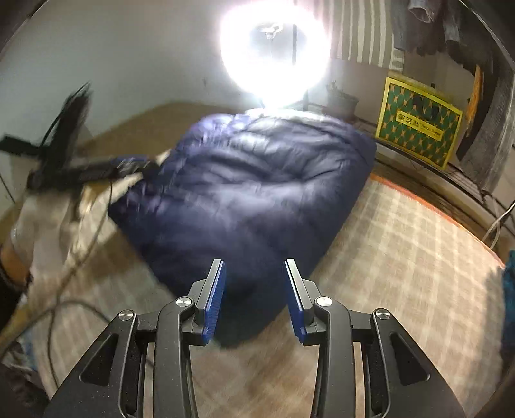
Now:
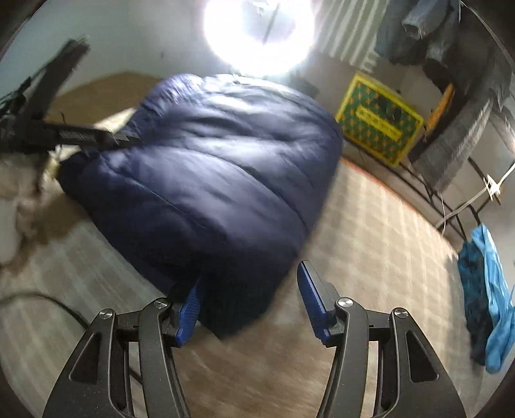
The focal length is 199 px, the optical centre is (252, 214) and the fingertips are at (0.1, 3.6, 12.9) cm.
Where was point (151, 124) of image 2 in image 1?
[182, 167]
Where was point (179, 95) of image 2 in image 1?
[208, 137]
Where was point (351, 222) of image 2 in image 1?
[373, 246]
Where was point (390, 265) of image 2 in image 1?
[410, 291]
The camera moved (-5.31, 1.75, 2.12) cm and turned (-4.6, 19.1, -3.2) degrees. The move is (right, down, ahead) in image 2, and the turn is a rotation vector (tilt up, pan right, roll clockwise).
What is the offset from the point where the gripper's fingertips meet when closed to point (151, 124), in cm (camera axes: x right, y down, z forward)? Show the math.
Same point in image 1: (182, 167)
Lens distortion: too large to triangulate
Depth ≈ 20.2 cm
Right of the camera ≈ -12.5 cm
Down from the camera ≈ -11.0 cm
From the fingertips = (right, down, depth) - fingertips = (-12.5, -11.0, 20.2) - (0.1, 3.6, 12.9) = (-12.6, -14.6, 7.3) cm
Is that point where the fingertips would close? no
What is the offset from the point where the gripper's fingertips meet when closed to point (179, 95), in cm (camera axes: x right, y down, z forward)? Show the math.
Same point in image 1: (208, 137)
Lens distortion: too large to triangulate
Depth ≈ 24.4 cm
Right of the camera ≈ -11.0 cm
Down from the camera ≈ -18.0 cm
From the fingertips = (right, down, depth) - fingertips = (-11.0, -18.0, 24.4) - (0.1, 3.6, 12.9) = (-11.1, -21.6, 11.5) cm
Is that point where the fingertips would close? no
